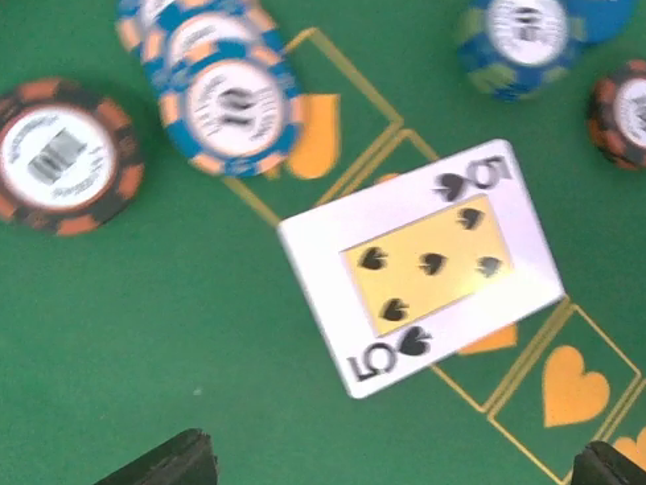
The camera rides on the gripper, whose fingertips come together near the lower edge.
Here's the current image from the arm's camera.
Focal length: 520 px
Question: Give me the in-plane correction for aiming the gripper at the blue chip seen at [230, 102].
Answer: 52 mm left, 54 mm up

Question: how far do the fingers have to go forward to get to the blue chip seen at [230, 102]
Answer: 90 mm

